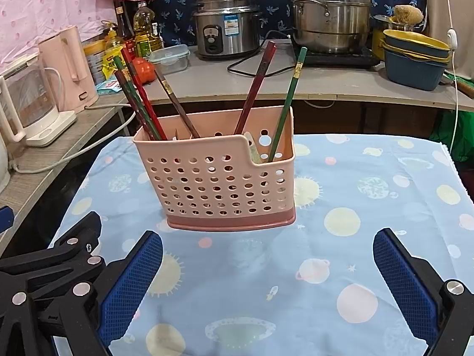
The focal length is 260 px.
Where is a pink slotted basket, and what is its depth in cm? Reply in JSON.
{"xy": [206, 180], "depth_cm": 29.6}
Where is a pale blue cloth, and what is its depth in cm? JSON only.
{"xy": [290, 325], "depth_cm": 23.4}
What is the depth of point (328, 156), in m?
0.46
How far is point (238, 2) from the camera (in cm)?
78.5
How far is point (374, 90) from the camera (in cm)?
64.3
